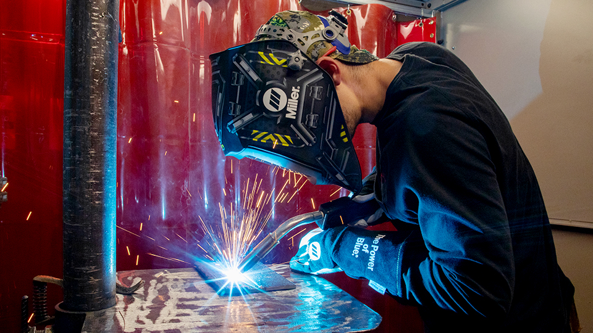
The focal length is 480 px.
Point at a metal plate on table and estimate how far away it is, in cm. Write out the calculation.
Location: (248, 282)
Edge pixels: (196, 269), (296, 287)
Apparent size = sqrt((296 - 196)**2 + (287 - 269)**2) = 102 px
True size ~ 21.5 cm
Distance from the camera = focal length * true size / apparent size = 480 * 21.5 / 102 = 101.2 cm
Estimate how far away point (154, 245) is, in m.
1.247
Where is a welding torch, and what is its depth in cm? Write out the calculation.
Location: (319, 217)
Edge pixels: (239, 263), (375, 200)
Apparent size = sqrt((375 - 239)**2 + (263 - 200)**2) = 150 px
True size ~ 31.2 cm
Distance from the camera = focal length * true size / apparent size = 480 * 31.2 / 150 = 99.8 cm
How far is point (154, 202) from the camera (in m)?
1.234
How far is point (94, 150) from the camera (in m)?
0.855
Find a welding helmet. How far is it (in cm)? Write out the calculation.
Location: (286, 99)
Edge pixels: (262, 26), (316, 183)
Apparent size = sqrt((316 - 262)**2 + (183 - 26)**2) = 166 px
True size ~ 26.1 cm
Distance from the camera = focal length * true size / apparent size = 480 * 26.1 / 166 = 75.5 cm
